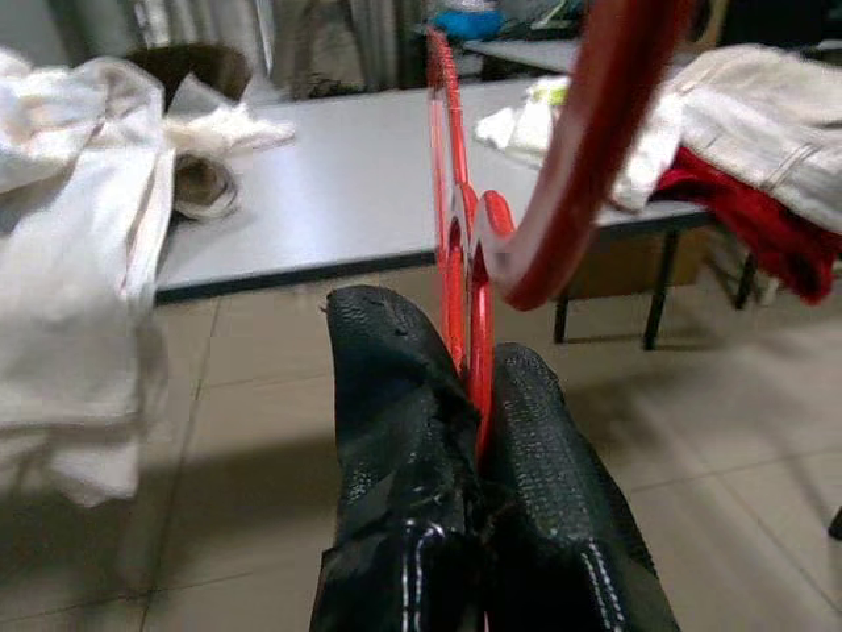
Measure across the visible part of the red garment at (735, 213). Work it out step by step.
Real size: about 16.7 cm
Edge pixels: (667, 171), (832, 274)
Size in pixels = sqrt((832 - 667)^2 + (274 - 171)^2) = 195 px
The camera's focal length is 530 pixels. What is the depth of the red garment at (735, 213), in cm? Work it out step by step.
Distance = focal length * real size / size in pixels = 530 * 16.7 / 195 = 45.4 cm
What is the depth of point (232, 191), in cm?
50.7
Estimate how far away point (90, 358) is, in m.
0.388
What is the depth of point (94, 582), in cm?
91.6
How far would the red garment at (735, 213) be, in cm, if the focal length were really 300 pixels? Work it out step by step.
Distance = focal length * real size / size in pixels = 300 * 16.7 / 195 = 25.7 cm
